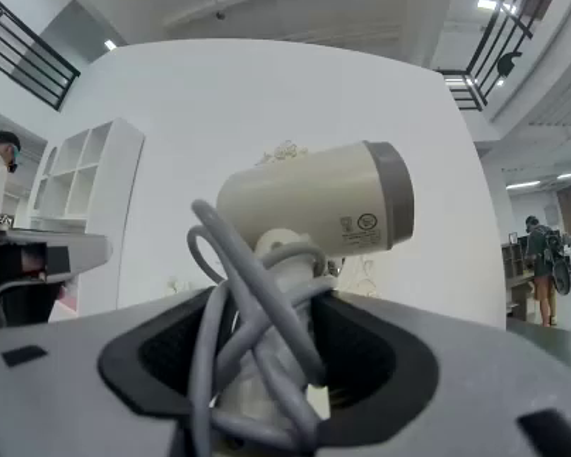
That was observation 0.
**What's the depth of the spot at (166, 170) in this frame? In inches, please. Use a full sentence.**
The spot at (166, 170) lies at roughly 41.8 inches from the camera.

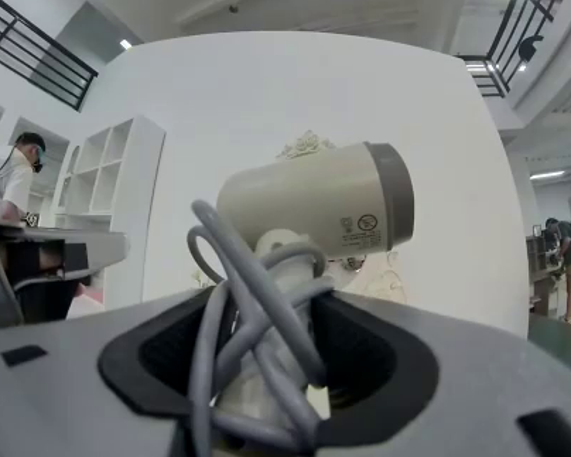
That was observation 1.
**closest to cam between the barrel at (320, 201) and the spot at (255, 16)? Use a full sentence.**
For the barrel at (320, 201) versus the spot at (255, 16), closer to the camera is the barrel at (320, 201).

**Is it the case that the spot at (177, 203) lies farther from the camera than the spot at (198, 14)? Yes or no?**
no

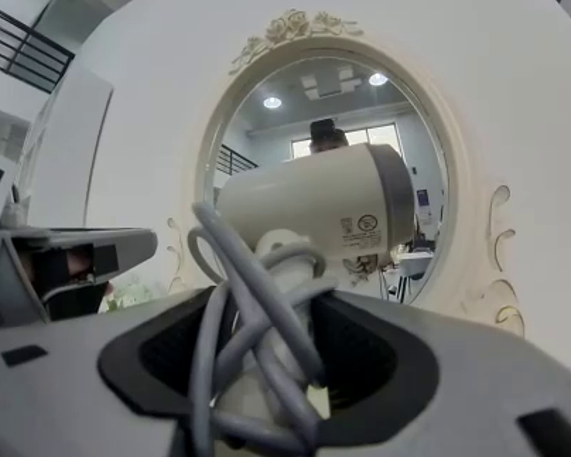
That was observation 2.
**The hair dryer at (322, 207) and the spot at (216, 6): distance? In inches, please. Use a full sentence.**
Measured point to point, the hair dryer at (322, 207) and the spot at (216, 6) are 34.5 inches apart.

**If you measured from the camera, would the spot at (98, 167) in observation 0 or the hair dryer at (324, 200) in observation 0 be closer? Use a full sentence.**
The nearer to the camera, of the spot at (98, 167) in observation 0 and the hair dryer at (324, 200) in observation 0, is the hair dryer at (324, 200) in observation 0.

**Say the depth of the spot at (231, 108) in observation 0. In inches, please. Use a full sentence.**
Relative to the camera, the spot at (231, 108) in observation 0 sits at a depth of 40.9 inches.

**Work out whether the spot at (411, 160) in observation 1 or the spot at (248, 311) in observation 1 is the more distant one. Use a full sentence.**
Ranking the spot at (411, 160) in observation 1 and the spot at (248, 311) in observation 1 by depth, the farther comes out as the spot at (411, 160) in observation 1.

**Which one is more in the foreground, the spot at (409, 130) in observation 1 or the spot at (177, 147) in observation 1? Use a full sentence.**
In the comparison between the spot at (409, 130) in observation 1 and the spot at (177, 147) in observation 1, the closer to the camera is the spot at (409, 130) in observation 1.

